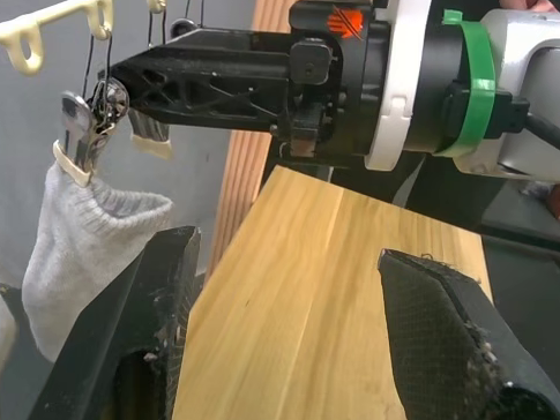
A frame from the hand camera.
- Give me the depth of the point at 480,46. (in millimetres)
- The camera is 148mm from the point at 480,46.
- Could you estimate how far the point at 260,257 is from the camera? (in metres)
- The depth is 0.514m.
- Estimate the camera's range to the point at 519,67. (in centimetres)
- It's 14.7cm away.
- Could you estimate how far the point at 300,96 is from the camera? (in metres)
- The point at 300,96 sits about 0.149m away.
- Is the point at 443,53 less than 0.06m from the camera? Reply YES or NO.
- NO
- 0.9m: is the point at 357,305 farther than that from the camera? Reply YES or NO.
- NO
